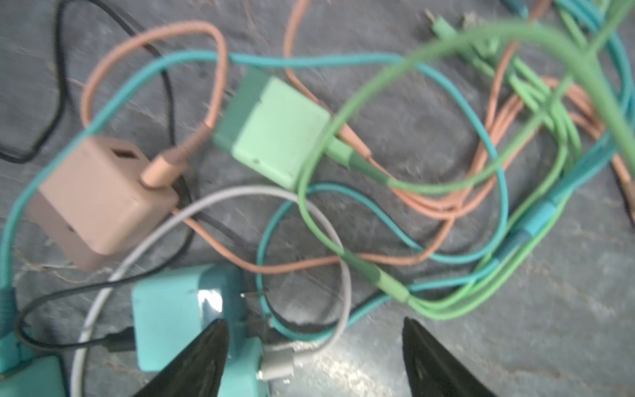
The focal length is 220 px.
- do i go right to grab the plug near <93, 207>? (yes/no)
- no
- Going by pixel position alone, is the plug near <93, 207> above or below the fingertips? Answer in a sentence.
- The plug near <93, 207> appears above the fingertips in the picture.
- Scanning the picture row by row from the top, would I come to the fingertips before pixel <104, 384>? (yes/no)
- Yes.
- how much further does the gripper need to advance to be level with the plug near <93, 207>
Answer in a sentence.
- Ignoring sideways offset, the plug near <93, 207> is ahead of the fingertips along the gripper's axis by 2.6 centimetres.
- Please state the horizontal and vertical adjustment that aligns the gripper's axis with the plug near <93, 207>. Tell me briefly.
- Shift 9.7 centimetres to the left and 4.2 centimetres up.
